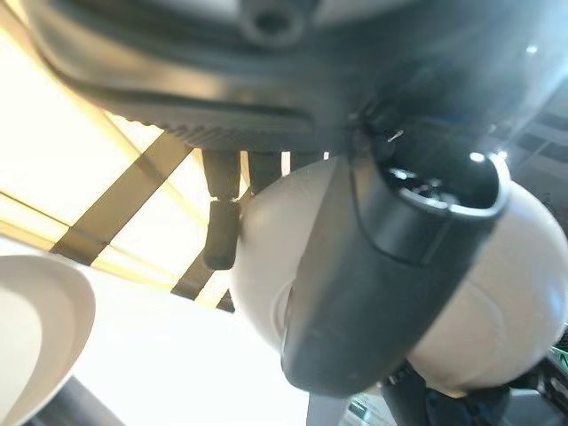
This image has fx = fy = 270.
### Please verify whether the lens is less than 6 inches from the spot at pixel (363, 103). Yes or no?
Yes.

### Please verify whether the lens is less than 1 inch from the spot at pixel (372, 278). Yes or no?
No.

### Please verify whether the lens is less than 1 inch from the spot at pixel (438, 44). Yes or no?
No.

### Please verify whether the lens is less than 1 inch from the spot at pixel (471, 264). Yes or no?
No.

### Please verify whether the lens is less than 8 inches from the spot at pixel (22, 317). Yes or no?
No.

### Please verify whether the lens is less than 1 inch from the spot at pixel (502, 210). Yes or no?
No.

